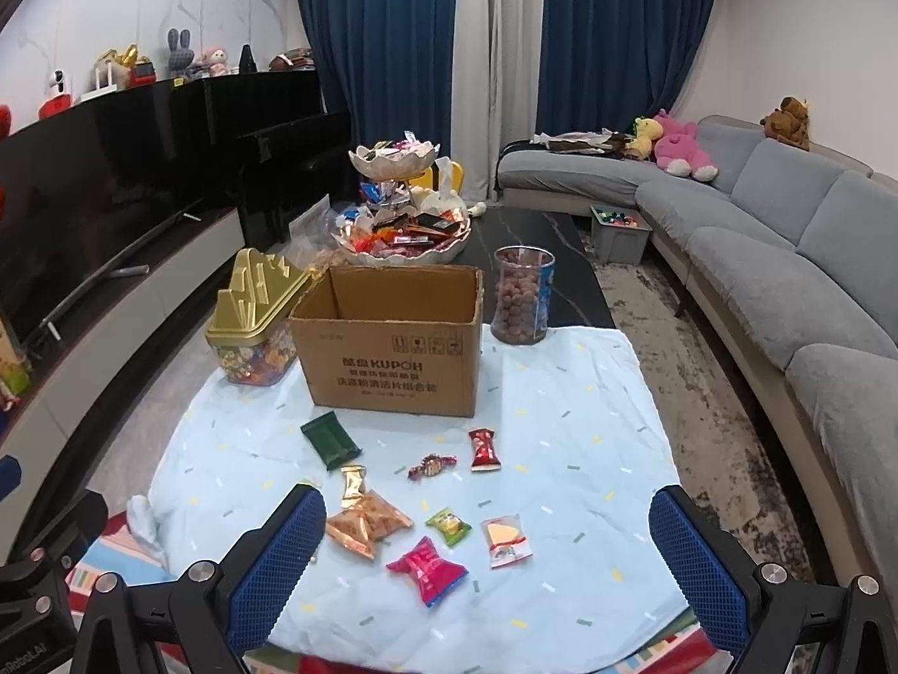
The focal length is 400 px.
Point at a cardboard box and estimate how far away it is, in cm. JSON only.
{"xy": [383, 340], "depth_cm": 44.9}
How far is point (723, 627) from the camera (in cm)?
6.3
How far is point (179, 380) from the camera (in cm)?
116.8
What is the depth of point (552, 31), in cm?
192.0
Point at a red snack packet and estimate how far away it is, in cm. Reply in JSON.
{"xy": [437, 575], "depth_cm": 33.9}
